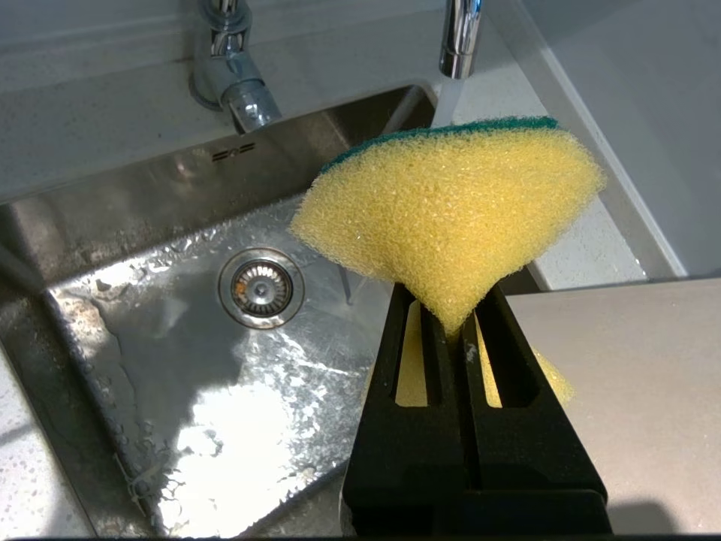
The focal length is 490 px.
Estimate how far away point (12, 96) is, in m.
0.41
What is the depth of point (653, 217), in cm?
57.9
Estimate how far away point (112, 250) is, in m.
0.57
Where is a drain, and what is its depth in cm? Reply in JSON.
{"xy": [260, 280], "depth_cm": 64.9}
